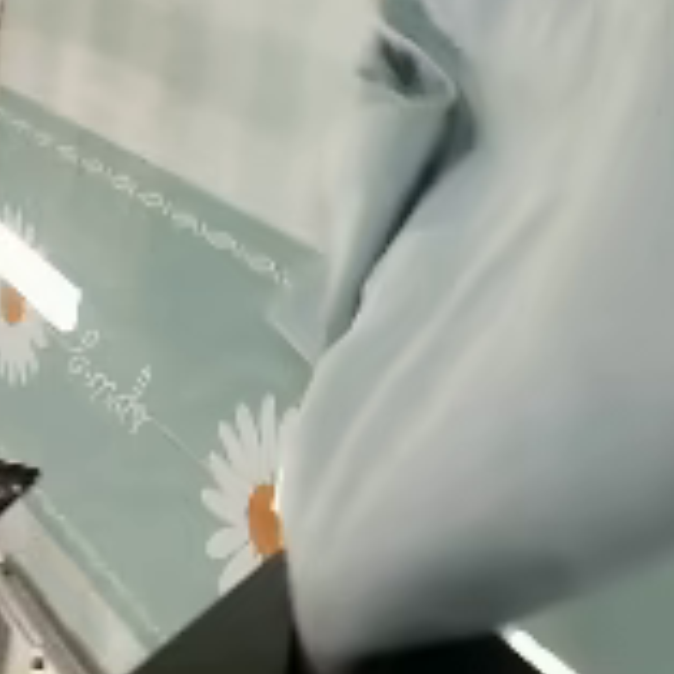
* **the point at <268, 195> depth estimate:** 47.8 cm.
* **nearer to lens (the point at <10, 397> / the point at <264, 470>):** The point at <264, 470>.
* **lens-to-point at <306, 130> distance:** 45.1 cm.
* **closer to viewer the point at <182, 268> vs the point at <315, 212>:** The point at <315, 212>.
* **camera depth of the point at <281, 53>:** 46.0 cm.
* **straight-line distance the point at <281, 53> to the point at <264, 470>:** 20.2 cm.
